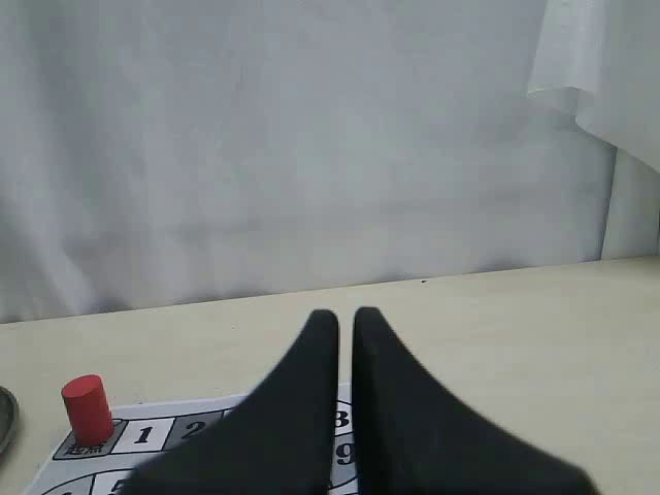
Which has more distance from the camera: the point at (622, 308) or the board at (145, 434)? Reply in plain English.
Answer: Looks like the point at (622, 308).
Which has the larger distance to the camera, the point at (563, 333) or the point at (332, 132)? Reply in plain English.
Answer: The point at (332, 132) is farther.
How far is the point at (83, 52) from me, looking through this camera (centimetres)? Reply in plain English.
Answer: 63.9 centimetres, roughly.
Is the point at (243, 222) more in the foreground than the point at (632, 320)? Write 1 for yes and 0 for no.
Answer: 0
From this vantage point, how far off is the point at (515, 161) (centimetres)? Reply in plain English.
Answer: Roughly 70.9 centimetres.
Between the board at (145, 434) and the point at (515, 161), how far is it (centimetres)? Reply in plain English.
Answer: Best guess: 56.5 centimetres.
Give me the direct distance from the point at (632, 320) to the point at (563, 333). Give it in centimetres. Reply in plain English.
Answer: My estimate is 8.8 centimetres.
